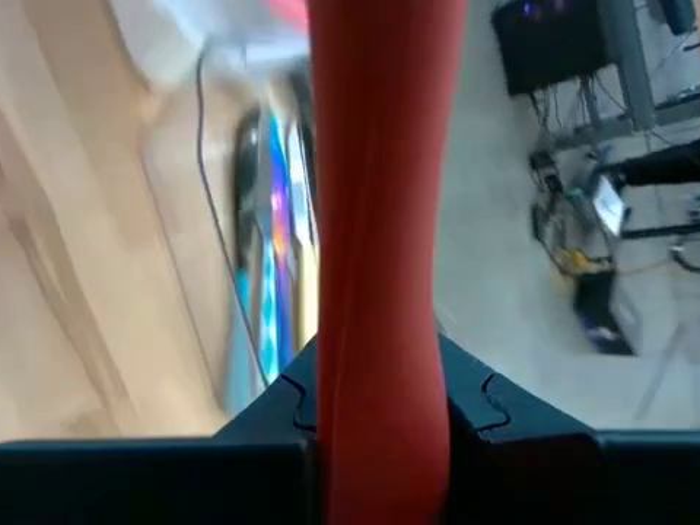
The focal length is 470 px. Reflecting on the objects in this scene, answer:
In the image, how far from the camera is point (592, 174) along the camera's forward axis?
295.6 centimetres

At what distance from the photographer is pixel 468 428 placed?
0.207 feet

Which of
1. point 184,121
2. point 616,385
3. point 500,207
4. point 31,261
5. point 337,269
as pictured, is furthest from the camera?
point 616,385

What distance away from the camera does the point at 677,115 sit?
7.846 ft

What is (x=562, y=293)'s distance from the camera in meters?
2.77

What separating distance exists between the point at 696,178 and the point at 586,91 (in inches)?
36.18

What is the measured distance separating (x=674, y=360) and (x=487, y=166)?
3.02 meters

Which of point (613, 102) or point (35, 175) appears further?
point (613, 102)

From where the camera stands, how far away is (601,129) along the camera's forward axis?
258.1 centimetres

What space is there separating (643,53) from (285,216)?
2.58 meters

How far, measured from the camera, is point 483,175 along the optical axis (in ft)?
7.49

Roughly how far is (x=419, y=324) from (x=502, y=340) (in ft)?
7.69

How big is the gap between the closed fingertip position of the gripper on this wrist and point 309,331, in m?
0.28

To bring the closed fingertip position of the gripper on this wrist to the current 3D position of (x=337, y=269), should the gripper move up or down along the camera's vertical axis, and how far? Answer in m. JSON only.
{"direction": "up", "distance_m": 0.017}

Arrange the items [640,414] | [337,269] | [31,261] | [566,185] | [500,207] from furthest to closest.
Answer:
1. [640,414]
2. [566,185]
3. [500,207]
4. [31,261]
5. [337,269]

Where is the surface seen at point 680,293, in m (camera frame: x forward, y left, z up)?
(4.295, -2.951, -0.279)

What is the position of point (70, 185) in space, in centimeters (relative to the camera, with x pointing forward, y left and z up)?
(27.9, 16.7, 4.6)

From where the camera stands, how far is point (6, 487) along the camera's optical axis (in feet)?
0.11

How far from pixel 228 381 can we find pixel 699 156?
3159 mm

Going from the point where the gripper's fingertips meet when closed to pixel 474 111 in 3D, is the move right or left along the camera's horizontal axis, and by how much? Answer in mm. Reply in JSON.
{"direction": "right", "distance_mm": 587}

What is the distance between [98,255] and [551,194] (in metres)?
2.81

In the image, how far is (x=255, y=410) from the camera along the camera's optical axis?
0.06 m

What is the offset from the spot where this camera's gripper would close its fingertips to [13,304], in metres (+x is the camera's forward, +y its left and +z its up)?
(0.144, 0.192, -0.005)

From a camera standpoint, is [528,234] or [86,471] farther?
[528,234]

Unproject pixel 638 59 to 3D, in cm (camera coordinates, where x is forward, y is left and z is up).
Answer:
(226.9, -136.9, 96.7)

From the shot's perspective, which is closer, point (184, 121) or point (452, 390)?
point (452, 390)

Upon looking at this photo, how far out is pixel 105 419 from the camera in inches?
11.07
